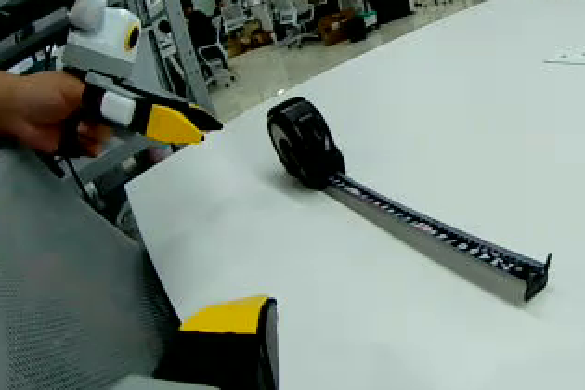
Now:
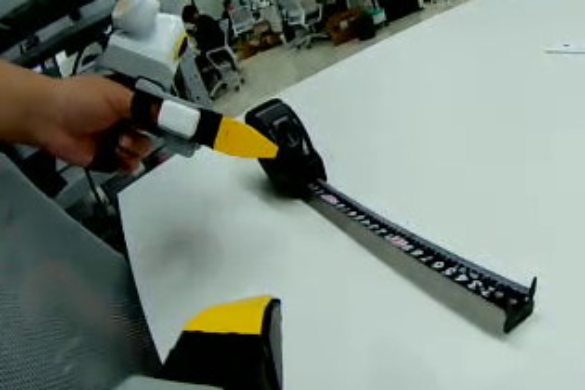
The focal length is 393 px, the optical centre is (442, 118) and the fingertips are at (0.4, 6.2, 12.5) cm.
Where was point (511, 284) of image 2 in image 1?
[529, 260]
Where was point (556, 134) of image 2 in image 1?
[558, 137]
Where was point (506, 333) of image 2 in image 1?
[525, 301]
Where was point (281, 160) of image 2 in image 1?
[303, 155]
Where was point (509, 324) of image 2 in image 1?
[529, 293]
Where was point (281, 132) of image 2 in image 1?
[306, 129]
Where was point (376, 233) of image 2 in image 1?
[401, 220]
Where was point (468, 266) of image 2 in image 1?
[490, 246]
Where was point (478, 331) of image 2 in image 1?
[500, 301]
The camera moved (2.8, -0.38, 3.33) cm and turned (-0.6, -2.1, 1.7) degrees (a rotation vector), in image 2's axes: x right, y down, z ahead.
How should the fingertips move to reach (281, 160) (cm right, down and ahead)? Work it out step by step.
Match in image 1: (303, 155)
Lens distortion: too large to triangulate
Depth ≈ 33.8 cm
Right of the camera ≈ -14.8 cm
Down from the camera ≈ 3.9 cm
From the fingertips = (right, down, depth) - fingertips = (-14.8, 3.9, 33.8) - (0.4, 6.2, 12.5) = (-15.2, -2.3, 21.3) cm
Would closing now pinch that exact spot? no
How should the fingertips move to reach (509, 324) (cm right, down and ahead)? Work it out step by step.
Match in image 1: (529, 293)
Lens distortion: noticeable, but triangulation still works here
Without the rotation = (529, 293) rotated by (0.6, 2.1, -1.7) degrees = (549, 287)
Parallax in x = 549 - 509 = 40 px
Pixels from centre = 549 - 442 = 107 px
Depth = (focal length * move right - pixels from centre * move ahead) / parallax = (393 * 2.8 - 107 * 3.33) / 40 = (1100.4 - 356.31) / 40 = 744.09 / 40 = 18.6 cm
Right of the camera ≈ 3.5 cm
Down from the camera ≈ 10.9 cm
From the fingertips = (right, down, depth) - fingertips = (3.5, 10.9, 18.6) - (0.4, 6.2, 12.5) = (3.1, 4.7, 6.1) cm
Would closing now pinch that exact spot? no
